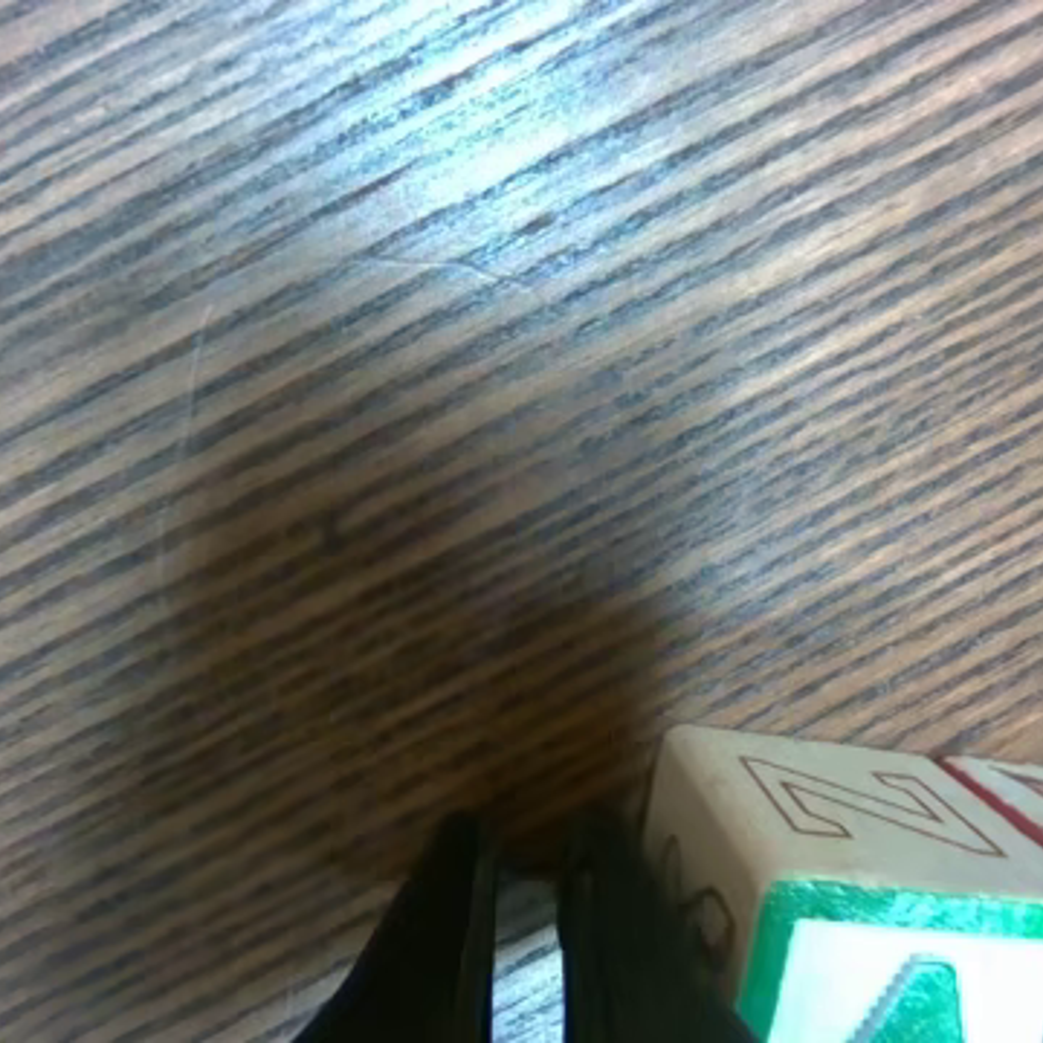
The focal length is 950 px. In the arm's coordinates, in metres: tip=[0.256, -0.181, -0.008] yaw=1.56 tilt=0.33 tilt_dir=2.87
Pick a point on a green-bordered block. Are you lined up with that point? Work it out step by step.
Green-bordered block: at (899, 925)
Where the gripper would land: (510, 847)
Offset right in the image ~ 0.027 m
Offset up in the image ~ 0.007 m (as if seen from straight overhead; perspective puts the point's pixel below the landing spot)
Image right, in the arm's axes = (cos(yaw), sin(yaw)) = (cos(1.56), sin(1.56)) = (0.011, 1.000)
Image up, in the arm's axes = (-sin(yaw), cos(yaw)) = (-1.000, 0.011)
Move = offset right * image right + offset up * image up = 0.027 * (0.011, 1.000) + 0.007 * (-1.000, 0.011) = (-0.007, 0.027) m
New position = tip + move = (0.256, -0.181) + (-0.007, 0.027) = (0.249, -0.154) m
Length of the move = sqrt((-0.007)**2 + 0.027**2) = 0.028 m
Lined up (within 0.02 m)? 0.028 >= 0.02, so no
